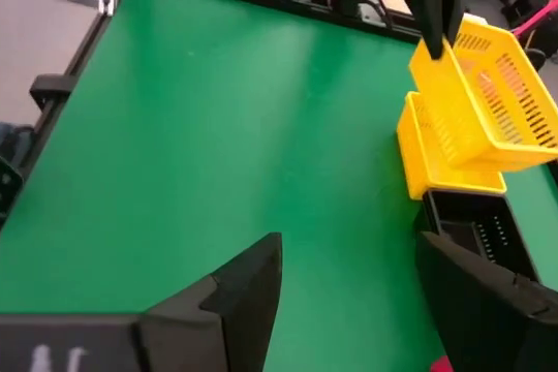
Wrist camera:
**In the picture, is moving to the yellow basket near (502, 129) from the centre a move away from or towards the right edge? Format: JSON**
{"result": "towards"}

**To drag the skewed black basket near (465, 216) away from the centre of the photo, which way should it be pulled, right or left? Format: JSON**
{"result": "right"}

